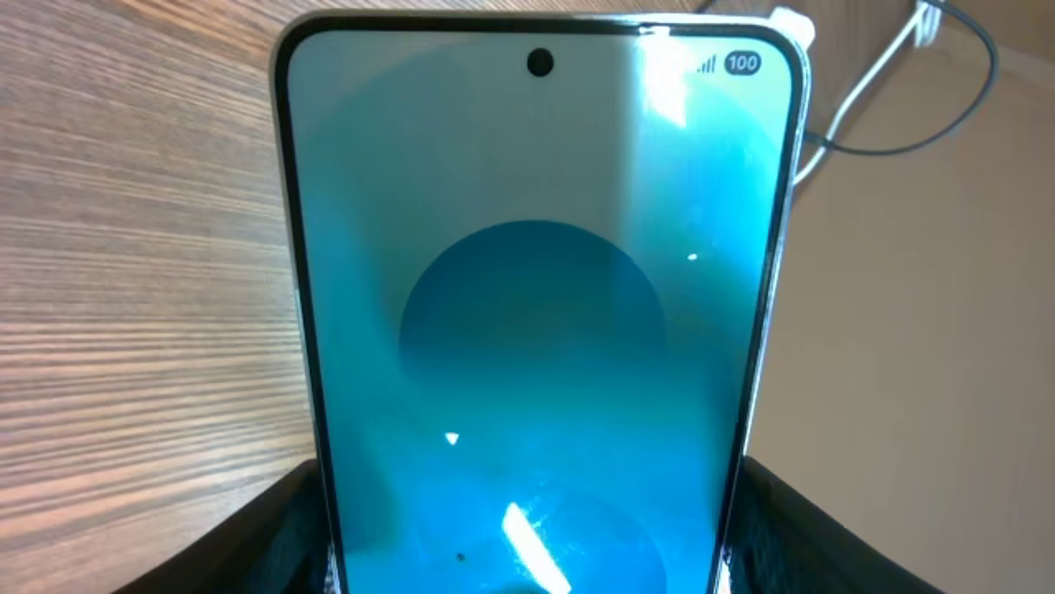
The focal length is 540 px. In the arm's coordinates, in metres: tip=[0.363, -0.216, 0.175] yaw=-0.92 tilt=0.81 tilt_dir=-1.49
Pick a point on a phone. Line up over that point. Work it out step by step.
Phone: pixel (539, 159)
Spot straight below the gripper: (524, 487)
Gap right in the image ≈ 0.017 m
Gap up in the image ≈ 0.052 m
Image right, in the arm's axes = (cos(yaw), sin(yaw)) = (cos(-0.92), sin(-0.92)) = (0.606, -0.796)
Image up, in the arm's axes = (-sin(yaw), cos(yaw)) = (0.796, 0.606)
Move = gap right × image right + gap up × image up = 0.017 × (0.606, -0.796) + 0.052 × (0.796, 0.606) = (0.052, 0.018) m
Goal = tip + move = (0.363, -0.216) + (0.052, 0.018) = (0.415, -0.198) m
Distance to move = √(0.052² + 0.018²) = 0.055 m
Lined up before the move (within 0.02 m)? 0.055 ≥ 0.02, so no
